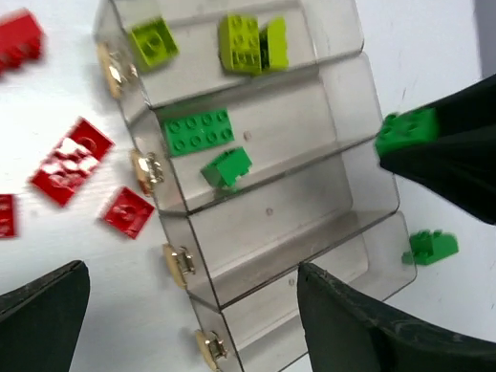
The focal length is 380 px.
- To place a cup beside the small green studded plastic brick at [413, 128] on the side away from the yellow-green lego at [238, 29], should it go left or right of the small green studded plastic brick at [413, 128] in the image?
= right
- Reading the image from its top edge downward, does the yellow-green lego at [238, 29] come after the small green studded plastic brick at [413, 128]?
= no
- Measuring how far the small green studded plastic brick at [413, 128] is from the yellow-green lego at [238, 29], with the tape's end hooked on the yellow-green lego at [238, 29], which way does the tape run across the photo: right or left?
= right
